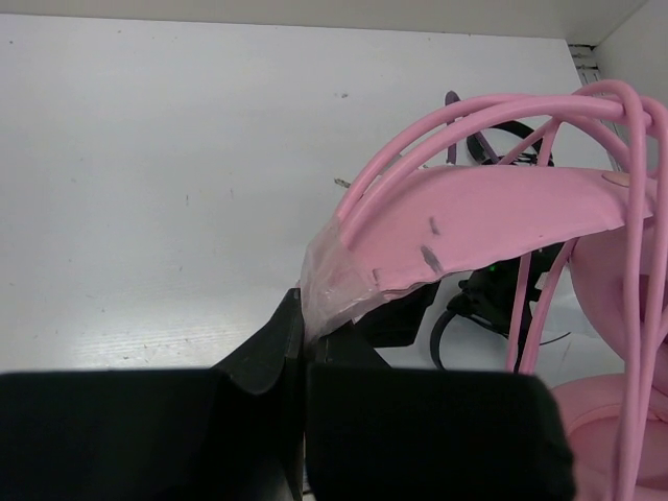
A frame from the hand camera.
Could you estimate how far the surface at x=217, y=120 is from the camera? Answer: approx. 63.9 cm
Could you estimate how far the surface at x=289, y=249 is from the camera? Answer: approx. 60.7 cm
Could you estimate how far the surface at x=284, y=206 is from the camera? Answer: approx. 62.4 cm
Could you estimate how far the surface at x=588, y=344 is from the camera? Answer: approx. 67.4 cm
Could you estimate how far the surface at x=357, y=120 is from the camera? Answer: approx. 69.7 cm
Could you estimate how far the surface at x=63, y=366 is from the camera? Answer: approx. 50.1 cm
